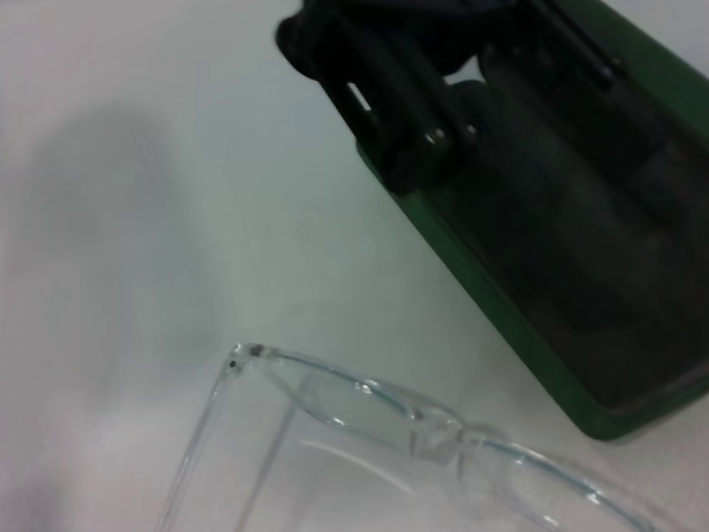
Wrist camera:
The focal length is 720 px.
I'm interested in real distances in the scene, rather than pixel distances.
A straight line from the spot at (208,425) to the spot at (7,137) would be 21.5 cm long.
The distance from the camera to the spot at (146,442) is 28.2 cm.
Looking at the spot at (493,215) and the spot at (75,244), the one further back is the spot at (75,244).
